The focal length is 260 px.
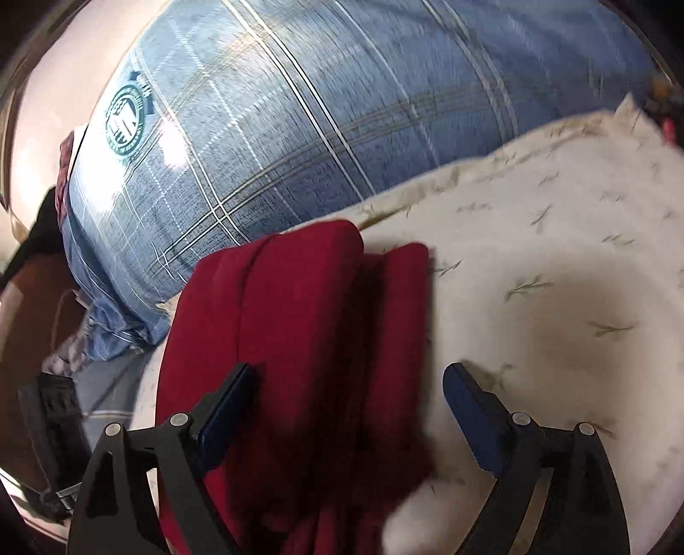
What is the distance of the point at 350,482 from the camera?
0.091m

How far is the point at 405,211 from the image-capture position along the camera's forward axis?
0.685 feet

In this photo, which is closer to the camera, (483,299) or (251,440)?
(251,440)

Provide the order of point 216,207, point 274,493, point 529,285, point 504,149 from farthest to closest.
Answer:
point 216,207 > point 504,149 > point 529,285 > point 274,493

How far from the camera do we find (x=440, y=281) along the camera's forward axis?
144 millimetres

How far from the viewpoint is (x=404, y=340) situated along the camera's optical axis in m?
0.121

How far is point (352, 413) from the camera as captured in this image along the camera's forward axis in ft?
0.356

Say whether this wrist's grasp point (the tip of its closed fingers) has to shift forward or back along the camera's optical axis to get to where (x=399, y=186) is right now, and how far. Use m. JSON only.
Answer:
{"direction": "forward", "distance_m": 0.097}

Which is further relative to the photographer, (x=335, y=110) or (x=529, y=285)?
(x=335, y=110)

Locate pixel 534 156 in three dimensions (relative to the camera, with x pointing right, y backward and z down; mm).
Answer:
(161, -159, -114)

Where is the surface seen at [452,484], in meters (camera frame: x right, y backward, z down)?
(0.042, -0.076, 0.076)

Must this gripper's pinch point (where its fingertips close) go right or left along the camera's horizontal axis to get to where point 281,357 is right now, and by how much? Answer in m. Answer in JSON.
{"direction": "left", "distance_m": 0.029}

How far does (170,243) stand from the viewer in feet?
1.056

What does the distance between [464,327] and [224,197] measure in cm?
27.9

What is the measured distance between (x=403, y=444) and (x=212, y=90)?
0.331 m

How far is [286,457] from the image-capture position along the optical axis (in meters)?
0.089

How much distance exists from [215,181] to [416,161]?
0.220 meters

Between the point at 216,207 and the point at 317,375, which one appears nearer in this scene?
the point at 317,375

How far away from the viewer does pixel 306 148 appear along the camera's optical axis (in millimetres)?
222

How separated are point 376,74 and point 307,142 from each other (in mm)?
92

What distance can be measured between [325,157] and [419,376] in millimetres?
206

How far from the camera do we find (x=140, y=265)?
1.174ft

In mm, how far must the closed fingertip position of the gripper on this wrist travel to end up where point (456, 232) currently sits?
109

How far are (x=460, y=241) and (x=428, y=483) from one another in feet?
0.450

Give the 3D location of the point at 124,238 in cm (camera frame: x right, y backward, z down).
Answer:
(-37.9, -32.9, -9.0)

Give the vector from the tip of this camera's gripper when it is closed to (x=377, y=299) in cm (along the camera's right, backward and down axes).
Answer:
(1.7, -1.1, -3.1)

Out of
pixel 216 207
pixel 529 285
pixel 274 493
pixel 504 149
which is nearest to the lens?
pixel 274 493
